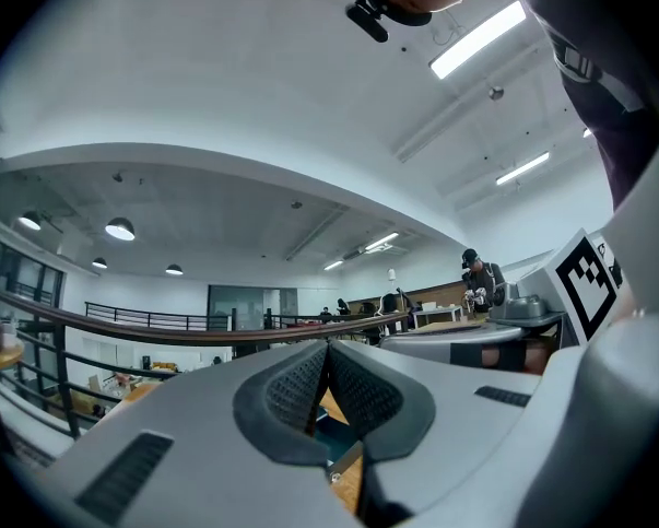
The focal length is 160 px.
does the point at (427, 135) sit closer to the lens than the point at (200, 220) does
yes
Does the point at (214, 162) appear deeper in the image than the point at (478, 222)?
no
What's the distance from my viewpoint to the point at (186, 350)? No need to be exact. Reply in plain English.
Maybe 4.7 m.
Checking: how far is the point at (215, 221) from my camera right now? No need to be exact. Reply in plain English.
The camera is 4.3 m from the point at (215, 221).
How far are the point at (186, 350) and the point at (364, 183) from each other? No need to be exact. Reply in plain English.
Looks like 7.8 m.
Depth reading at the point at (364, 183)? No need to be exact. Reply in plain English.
2.0 m.
